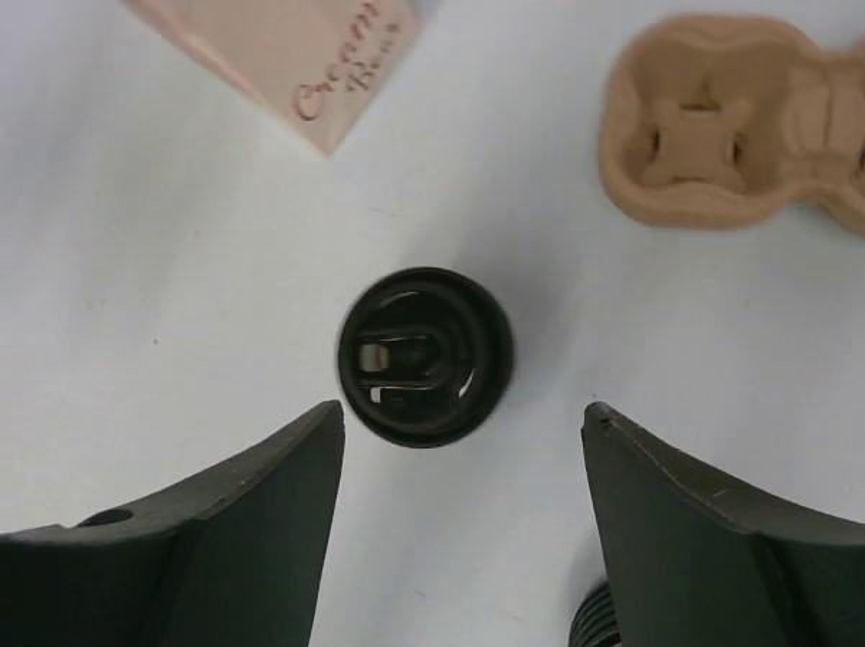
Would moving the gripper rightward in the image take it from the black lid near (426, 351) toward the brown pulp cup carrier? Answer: Yes.
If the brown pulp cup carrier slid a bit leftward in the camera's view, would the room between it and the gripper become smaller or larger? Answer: Smaller.
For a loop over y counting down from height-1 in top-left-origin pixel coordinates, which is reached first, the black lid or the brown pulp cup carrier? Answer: The black lid.
